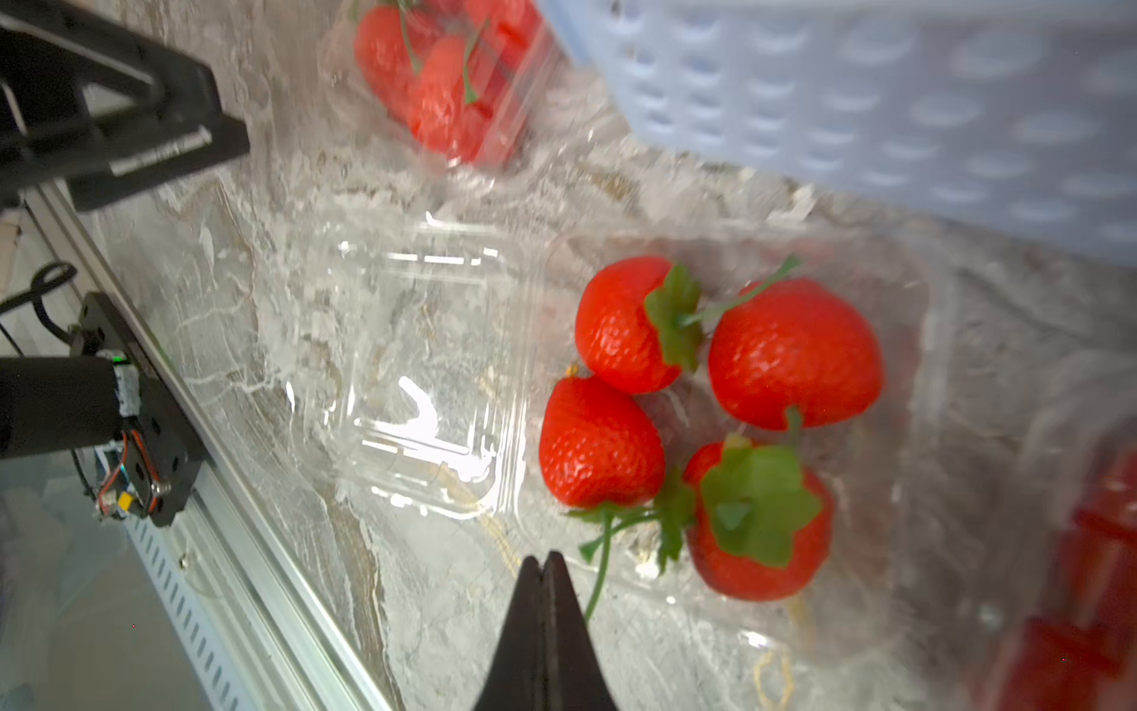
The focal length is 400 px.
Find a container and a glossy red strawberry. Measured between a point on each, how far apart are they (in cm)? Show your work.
Container: pixel (511, 55), depth ≈ 13.5 cm
Glossy red strawberry: pixel (601, 448), depth ≈ 12.2 cm
Offset in the image plane ≈ 12.5 cm
Depth offset = 13.5 − 12.2 = 1.3 cm
Total distance = √(offset in the image plane² + depth offset²) = √(12.5² + 1.3²) = 12.6 cm
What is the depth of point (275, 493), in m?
0.24
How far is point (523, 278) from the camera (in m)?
0.17
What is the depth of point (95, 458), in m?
0.32
